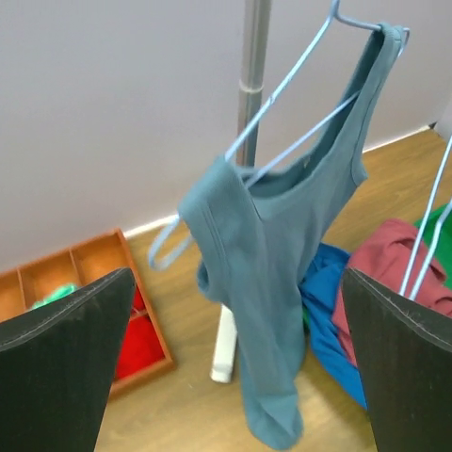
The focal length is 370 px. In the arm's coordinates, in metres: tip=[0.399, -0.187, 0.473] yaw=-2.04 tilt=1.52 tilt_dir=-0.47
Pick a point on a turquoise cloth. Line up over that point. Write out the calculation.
Turquoise cloth: at (257, 234)
Where the gripper would land: (242, 439)
Gap right in the picture ~ 0.012 m
Gap up in the picture ~ 0.119 m
Picture right, in the arm's axes = (cos(yaw), sin(yaw)) = (cos(-2.04), sin(-2.04)) = (-0.452, -0.892)
Picture up, in the arm's axes = (-sin(yaw), cos(yaw)) = (0.892, -0.452)
Move = gap right * picture right + gap up * picture up = 0.012 * (-0.452, -0.892) + 0.119 * (0.892, -0.452) = (0.101, -0.064) m
Goal = tip + move = (0.399, -0.187) + (0.101, -0.064) = (0.500, -0.251) m
Distance to move = sqrt(0.101**2 + (-0.064)**2) = 0.120 m
Already lined up (within 0.02 m)? 0.120 >= 0.02, so no
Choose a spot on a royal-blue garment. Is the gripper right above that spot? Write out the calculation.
Royal-blue garment: at (320, 282)
Where the gripper would land: (242, 439)
Gap right in the picture ~ 0.113 m
Gap up in the picture ~ 0.194 m
Picture right, in the arm's axes = (cos(yaw), sin(yaw)) = (cos(-2.04), sin(-2.04)) = (-0.452, -0.892)
Picture up, in the arm's axes = (-sin(yaw), cos(yaw)) = (0.892, -0.452)
Move = gap right * picture right + gap up * picture up = 0.113 * (-0.452, -0.892) + 0.194 * (0.892, -0.452) = (0.122, -0.188) m
Goal = tip + move = (0.399, -0.187) + (0.122, -0.188) = (0.521, -0.375) m
Distance to move = sqrt(0.122**2 + (-0.188)**2) = 0.224 m
Lined up (within 0.02 m)? 0.224 >= 0.02, so no
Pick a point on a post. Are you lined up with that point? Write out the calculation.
Post: at (219, 372)
Where the gripper would land: (242, 439)
Gap right in the picture ~ -0.034 m
Gap up in the picture ~ 0.083 m
Picture right, in the arm's axes = (cos(yaw), sin(yaw)) = (cos(-2.04), sin(-2.04)) = (-0.452, -0.892)
Picture up, in the arm's axes = (-sin(yaw), cos(yaw)) = (0.892, -0.452)
Move = gap right * picture right + gap up * picture up = -0.034 * (-0.452, -0.892) + 0.083 * (0.892, -0.452) = (0.089, -0.007) m
Goal = tip + move = (0.399, -0.187) + (0.089, -0.007) = (0.488, -0.194) m
Distance to move = sqrt(0.089**2 + (-0.007)**2) = 0.089 m
Lined up (within 0.02 m)? 0.089 >= 0.02, so no
